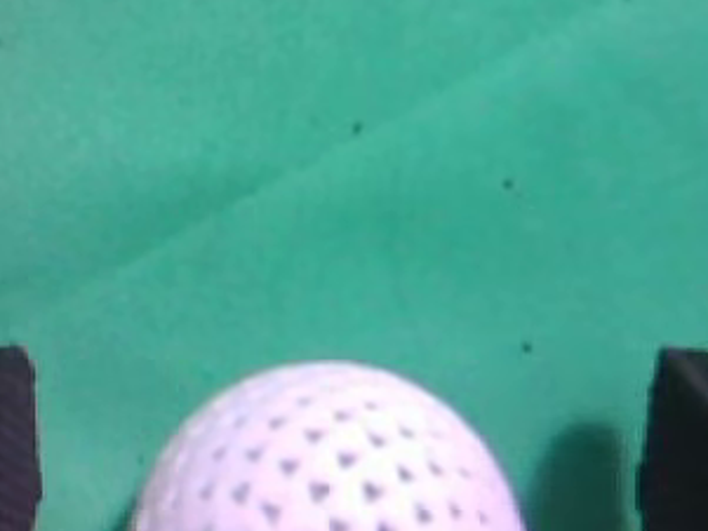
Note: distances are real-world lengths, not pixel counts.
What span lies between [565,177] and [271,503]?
2.07 inches

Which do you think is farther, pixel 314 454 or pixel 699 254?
pixel 699 254

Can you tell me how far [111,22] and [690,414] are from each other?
0.07 metres

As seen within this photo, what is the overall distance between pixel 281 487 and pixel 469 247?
0.136 feet

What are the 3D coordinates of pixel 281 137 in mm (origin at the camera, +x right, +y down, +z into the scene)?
(-8, -14, 129)

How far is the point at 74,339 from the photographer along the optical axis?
0.428 feet

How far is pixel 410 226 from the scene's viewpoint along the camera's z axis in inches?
5.12

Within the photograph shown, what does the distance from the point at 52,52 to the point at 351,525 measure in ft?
0.20

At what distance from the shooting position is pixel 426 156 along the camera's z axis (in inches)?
5.09

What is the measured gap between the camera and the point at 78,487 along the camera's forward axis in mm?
131

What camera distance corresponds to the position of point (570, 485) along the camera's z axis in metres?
0.13

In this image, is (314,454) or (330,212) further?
(330,212)

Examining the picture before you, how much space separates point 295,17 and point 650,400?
5.7cm

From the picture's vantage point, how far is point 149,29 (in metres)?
0.13

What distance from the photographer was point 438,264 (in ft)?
0.43

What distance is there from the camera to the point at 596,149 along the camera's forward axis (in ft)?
0.43

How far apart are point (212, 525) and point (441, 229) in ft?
0.15

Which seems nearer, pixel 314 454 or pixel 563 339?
pixel 314 454

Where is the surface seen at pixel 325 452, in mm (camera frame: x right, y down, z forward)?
(-2, 16, 102)

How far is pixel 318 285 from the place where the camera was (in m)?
0.13

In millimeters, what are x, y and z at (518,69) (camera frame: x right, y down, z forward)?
(19, -22, 129)
